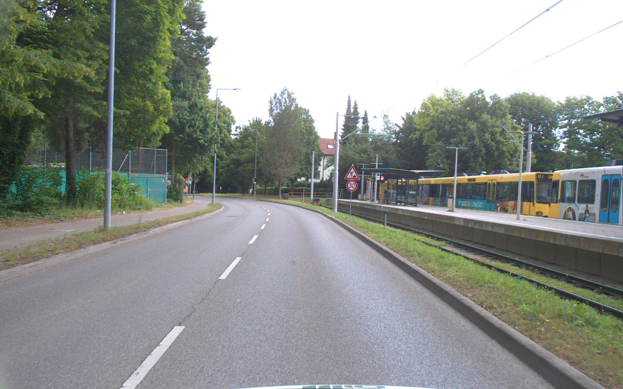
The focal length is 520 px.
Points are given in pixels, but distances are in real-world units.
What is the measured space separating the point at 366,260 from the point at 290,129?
58258 millimetres

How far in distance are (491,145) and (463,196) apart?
24.2 m

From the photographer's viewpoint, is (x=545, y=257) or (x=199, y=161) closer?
(x=545, y=257)

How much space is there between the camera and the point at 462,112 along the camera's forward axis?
2613 inches

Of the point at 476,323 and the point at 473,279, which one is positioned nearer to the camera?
the point at 476,323

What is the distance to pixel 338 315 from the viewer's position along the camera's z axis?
6494mm

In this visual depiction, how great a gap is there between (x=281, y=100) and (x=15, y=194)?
171 feet

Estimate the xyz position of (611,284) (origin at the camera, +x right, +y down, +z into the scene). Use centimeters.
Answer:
(705, 213, 1251)

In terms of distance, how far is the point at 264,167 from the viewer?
2820 inches

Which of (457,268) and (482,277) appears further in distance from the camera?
(457,268)

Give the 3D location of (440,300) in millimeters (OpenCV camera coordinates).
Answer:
(1721, 1459, 7309)

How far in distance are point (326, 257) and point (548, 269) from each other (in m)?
7.14

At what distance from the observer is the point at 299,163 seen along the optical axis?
2843 inches

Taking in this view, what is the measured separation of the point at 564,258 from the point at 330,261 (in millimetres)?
9328

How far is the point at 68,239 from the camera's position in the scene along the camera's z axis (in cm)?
1345

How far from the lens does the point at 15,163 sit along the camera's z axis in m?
19.3

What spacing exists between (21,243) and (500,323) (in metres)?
11.0

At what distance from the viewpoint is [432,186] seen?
49.4 metres

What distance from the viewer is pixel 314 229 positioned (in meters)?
20.8

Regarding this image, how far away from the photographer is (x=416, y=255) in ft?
37.0

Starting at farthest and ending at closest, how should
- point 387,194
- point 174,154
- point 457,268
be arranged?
point 387,194 > point 174,154 > point 457,268

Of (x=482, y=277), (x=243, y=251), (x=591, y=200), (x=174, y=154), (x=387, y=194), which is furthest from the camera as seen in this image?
(x=387, y=194)

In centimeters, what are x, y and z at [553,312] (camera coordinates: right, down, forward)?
(276, 135, 610)
